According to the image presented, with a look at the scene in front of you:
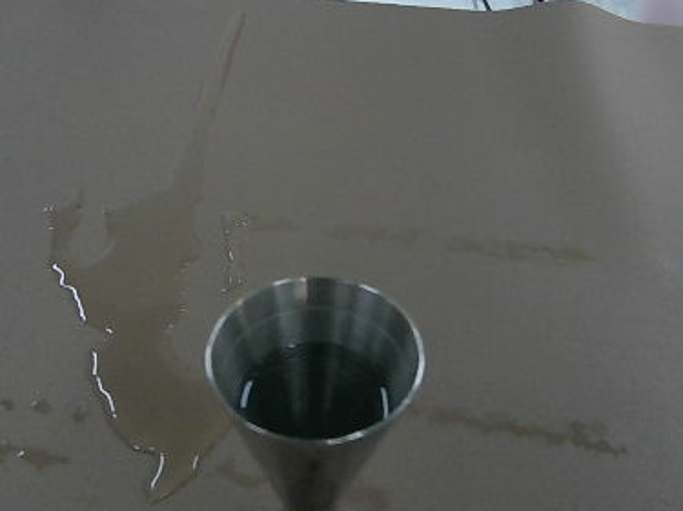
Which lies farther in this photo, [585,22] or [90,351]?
[585,22]

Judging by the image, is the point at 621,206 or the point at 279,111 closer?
the point at 621,206

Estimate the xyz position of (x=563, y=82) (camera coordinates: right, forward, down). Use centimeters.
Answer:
(13.2, 49.4, -10.2)

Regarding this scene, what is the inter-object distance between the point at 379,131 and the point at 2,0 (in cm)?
27.8

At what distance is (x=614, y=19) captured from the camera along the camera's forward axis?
0.548 metres

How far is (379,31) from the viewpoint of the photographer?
535 mm

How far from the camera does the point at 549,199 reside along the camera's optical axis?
16.27 inches

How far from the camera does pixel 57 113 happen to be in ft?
1.511

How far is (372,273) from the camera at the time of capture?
1.223 ft

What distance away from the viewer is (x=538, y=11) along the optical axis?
550 millimetres

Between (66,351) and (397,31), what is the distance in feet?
0.995

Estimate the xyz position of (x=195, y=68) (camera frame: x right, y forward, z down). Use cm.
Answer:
(-8.5, 49.9, -11.0)

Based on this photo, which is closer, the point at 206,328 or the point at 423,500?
the point at 423,500

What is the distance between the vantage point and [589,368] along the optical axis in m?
0.335

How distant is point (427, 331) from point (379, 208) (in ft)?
0.269

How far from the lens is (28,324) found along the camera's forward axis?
0.348 m

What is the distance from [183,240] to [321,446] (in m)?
0.232
